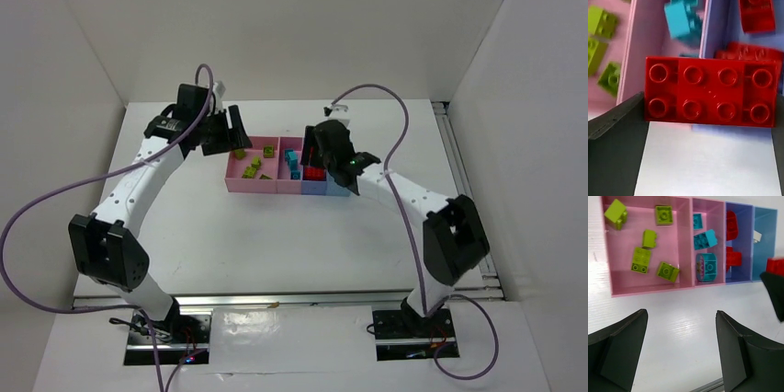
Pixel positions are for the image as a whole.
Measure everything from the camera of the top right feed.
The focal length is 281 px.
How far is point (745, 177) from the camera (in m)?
0.291
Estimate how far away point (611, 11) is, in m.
0.348
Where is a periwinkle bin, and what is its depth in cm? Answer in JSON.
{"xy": [728, 30], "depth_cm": 30.9}
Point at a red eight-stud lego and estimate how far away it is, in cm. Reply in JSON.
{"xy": [710, 91], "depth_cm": 13.1}
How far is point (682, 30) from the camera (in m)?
0.256
